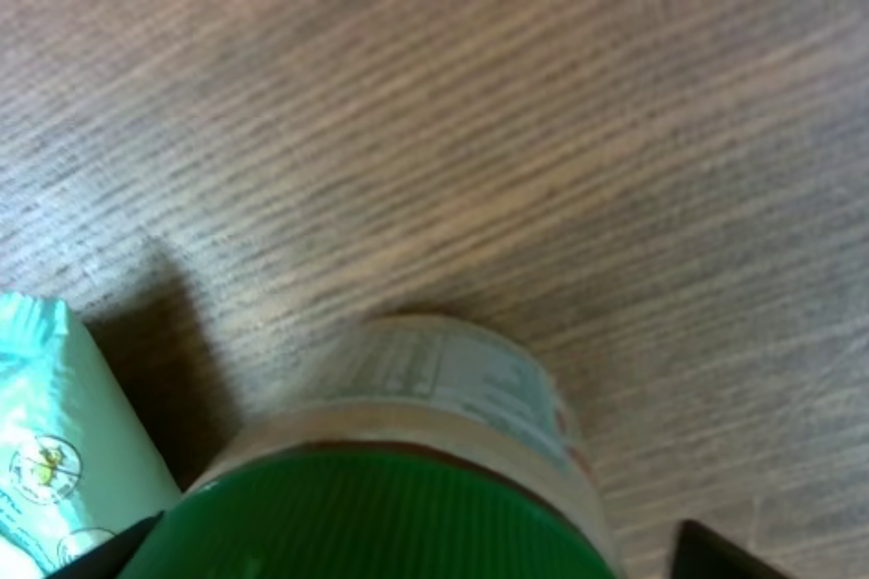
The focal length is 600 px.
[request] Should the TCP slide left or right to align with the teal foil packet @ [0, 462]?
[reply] left
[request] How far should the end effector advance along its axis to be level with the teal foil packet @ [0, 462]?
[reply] about 1.7 centimetres
